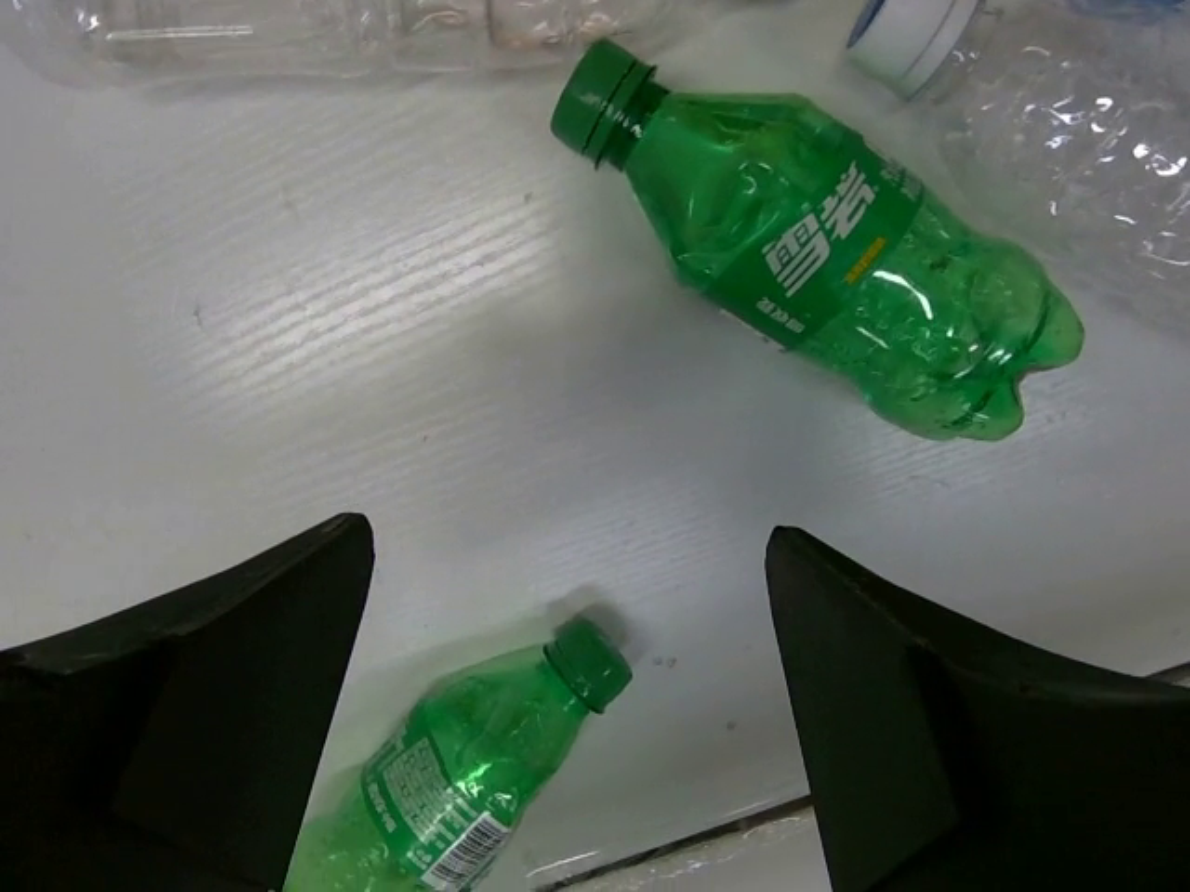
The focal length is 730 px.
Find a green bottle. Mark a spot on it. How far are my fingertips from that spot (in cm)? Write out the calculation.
Where the fingertips would meet: pixel (565, 534), depth: about 14.9 cm
Green bottle: pixel (807, 233), depth: about 19.1 cm
Forward = object depth - fingertip depth = 19.1 - 14.9 = 4.2 cm
Right of the fingertips: about 6.2 cm
Down from the fingertips: about -7.4 cm
Straight-line distance = sqrt(forward^2 + right^2 + down^2) = sqrt(4.2^2 + 6.2^2 + (-7.4)^2) = 10.5 cm
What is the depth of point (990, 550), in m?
0.276
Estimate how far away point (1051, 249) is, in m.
0.246
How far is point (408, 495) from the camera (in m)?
0.266
